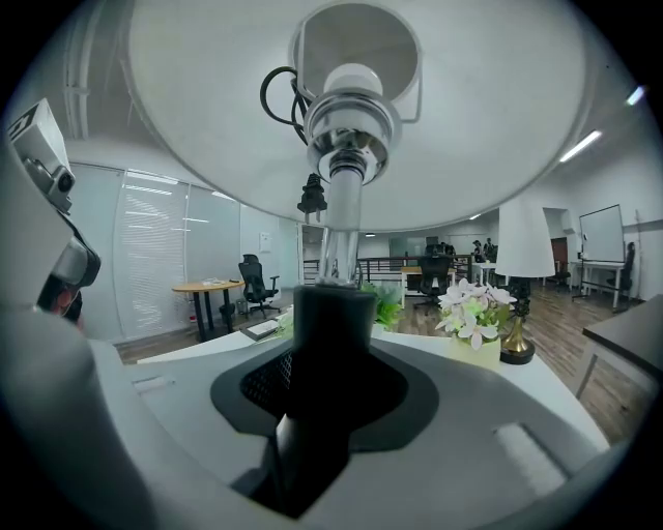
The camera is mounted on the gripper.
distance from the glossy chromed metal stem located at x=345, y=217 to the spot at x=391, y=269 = 14ft.
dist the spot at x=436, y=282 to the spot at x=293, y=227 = 12ft.
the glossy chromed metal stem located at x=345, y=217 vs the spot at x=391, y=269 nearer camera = The glossy chromed metal stem located at x=345, y=217.
